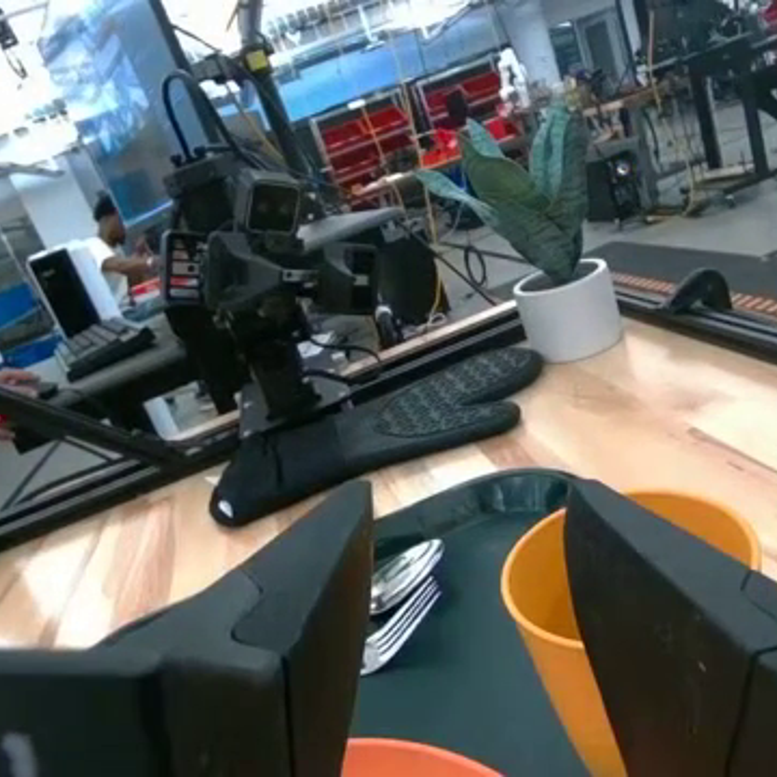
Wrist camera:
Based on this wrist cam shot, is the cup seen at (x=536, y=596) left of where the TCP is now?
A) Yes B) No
B) No
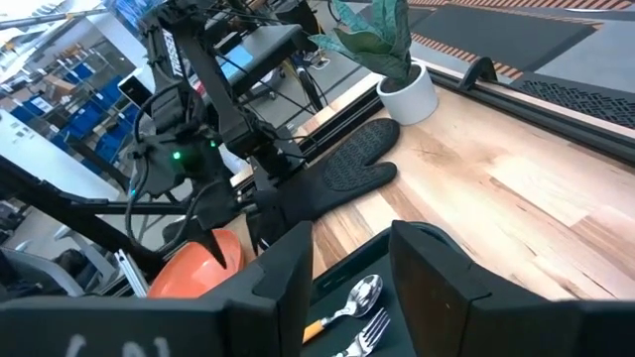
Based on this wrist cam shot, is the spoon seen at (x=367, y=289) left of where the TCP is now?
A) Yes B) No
B) No
